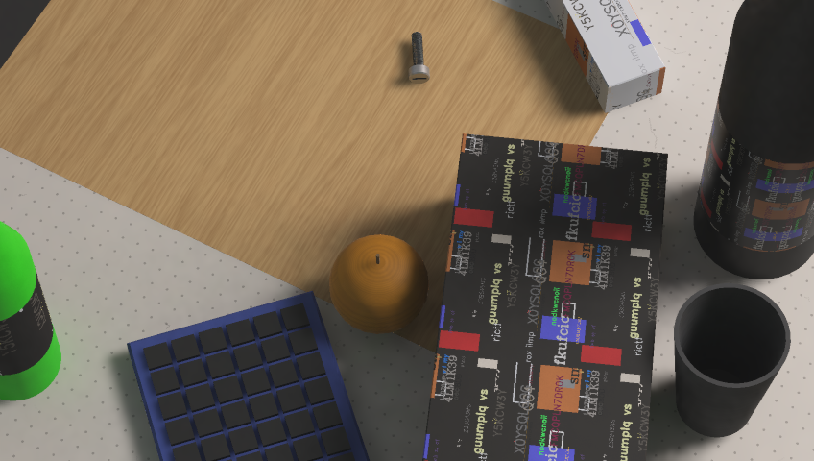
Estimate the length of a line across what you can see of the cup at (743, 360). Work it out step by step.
Actual size: about 6.8 cm
Opposite edges: (675, 360), (785, 360)
Size in the image = 785 - 675 = 110 px
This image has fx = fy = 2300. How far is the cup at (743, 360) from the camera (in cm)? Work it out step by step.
Depth = focal length * actual size / size in the image = 2300 * 6.8 / 110 = 142.2 cm
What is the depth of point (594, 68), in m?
1.620
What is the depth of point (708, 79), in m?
1.649
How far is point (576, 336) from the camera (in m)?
1.456
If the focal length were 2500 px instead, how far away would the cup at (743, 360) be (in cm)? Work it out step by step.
Depth = focal length * actual size / size in the image = 2500 * 6.8 / 110 = 154.5 cm
